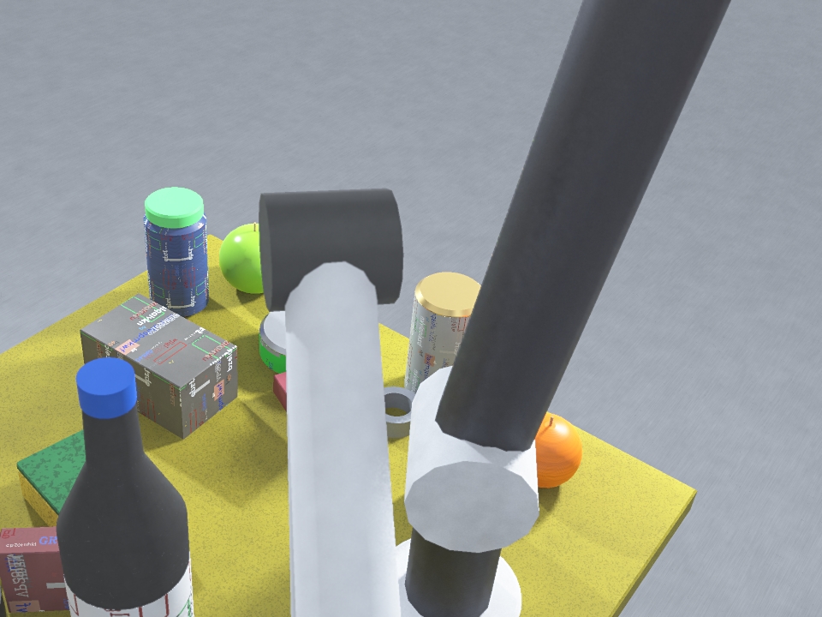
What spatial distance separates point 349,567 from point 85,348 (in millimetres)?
613

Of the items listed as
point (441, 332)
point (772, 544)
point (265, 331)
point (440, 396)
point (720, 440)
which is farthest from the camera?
point (720, 440)

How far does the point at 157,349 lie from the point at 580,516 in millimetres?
403

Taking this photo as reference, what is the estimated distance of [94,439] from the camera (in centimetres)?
55.7

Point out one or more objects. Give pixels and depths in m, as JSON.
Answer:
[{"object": "bottle", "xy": [122, 512], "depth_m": 0.580}]

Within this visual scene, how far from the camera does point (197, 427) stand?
93.9 cm

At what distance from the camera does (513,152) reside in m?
2.89

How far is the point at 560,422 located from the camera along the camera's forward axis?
905mm

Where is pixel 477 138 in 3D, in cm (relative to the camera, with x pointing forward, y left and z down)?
(293.4, -18.9, -48.4)

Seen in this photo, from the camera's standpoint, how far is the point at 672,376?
7.138 ft

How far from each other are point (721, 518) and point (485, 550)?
1.31 meters

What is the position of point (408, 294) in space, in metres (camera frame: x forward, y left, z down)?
(2.320, 0.005, -0.032)

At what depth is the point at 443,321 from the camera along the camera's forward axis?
3.017ft

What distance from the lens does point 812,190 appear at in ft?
9.42

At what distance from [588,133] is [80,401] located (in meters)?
0.30

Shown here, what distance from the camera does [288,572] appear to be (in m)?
0.82

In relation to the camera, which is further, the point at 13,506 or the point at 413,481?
the point at 13,506

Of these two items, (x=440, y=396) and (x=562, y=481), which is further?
(x=562, y=481)
